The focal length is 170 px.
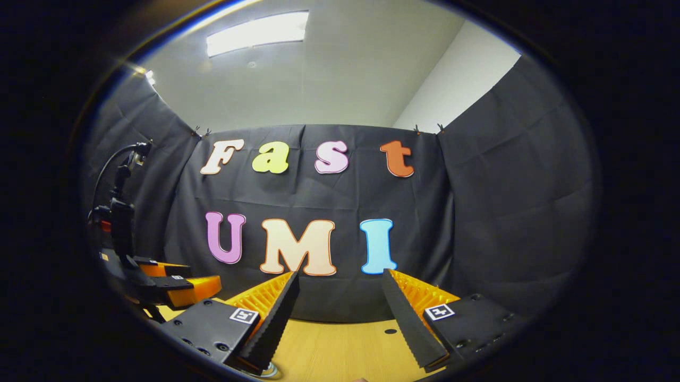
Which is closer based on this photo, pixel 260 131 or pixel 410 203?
pixel 410 203

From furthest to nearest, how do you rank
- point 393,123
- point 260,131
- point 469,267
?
point 393,123 > point 260,131 > point 469,267

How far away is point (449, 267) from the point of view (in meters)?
0.77

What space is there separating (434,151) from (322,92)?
1.59m

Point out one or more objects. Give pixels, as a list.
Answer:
- lit light panel [258,33]

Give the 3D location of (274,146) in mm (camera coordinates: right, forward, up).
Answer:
(-405, 970, 348)

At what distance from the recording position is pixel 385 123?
234.2 centimetres

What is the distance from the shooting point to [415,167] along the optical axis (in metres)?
0.97

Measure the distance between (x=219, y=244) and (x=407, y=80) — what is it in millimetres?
2449

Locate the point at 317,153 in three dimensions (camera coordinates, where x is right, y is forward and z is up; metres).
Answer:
(-0.127, 0.964, 0.281)

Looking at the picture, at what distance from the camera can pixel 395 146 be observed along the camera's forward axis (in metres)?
1.01

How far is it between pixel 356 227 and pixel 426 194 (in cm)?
47.1

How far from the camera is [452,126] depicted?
2.969 ft

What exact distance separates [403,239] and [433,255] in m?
0.23

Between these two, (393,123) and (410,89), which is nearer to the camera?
(410,89)

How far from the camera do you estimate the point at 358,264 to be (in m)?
0.73

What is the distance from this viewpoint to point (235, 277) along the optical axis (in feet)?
2.10

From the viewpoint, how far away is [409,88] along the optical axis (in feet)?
5.20
